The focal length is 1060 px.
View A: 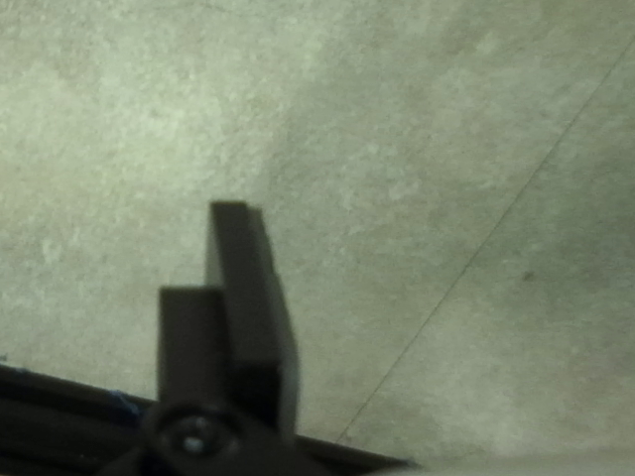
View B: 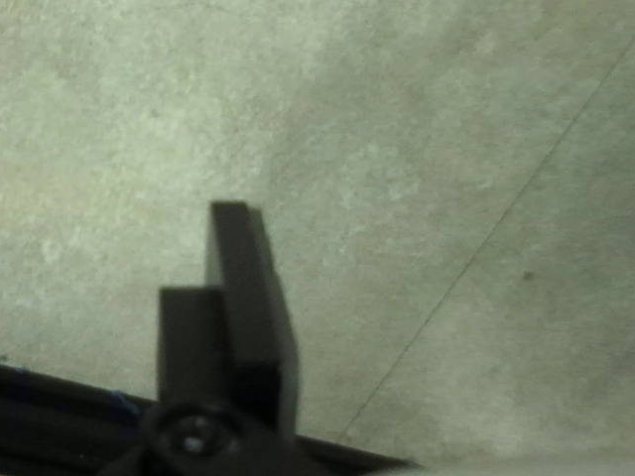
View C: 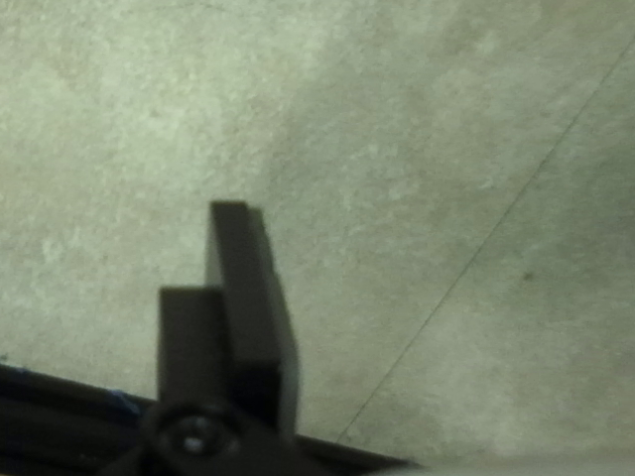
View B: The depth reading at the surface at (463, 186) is 26.7cm.
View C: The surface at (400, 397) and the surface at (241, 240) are 17.9cm apart.
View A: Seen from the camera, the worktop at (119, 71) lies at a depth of 22.2cm.
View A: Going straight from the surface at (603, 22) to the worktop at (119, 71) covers 10.8cm.
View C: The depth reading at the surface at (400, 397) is 30.5cm.
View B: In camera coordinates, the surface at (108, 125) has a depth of 22.9cm.
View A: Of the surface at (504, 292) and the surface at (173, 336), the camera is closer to the surface at (173, 336).
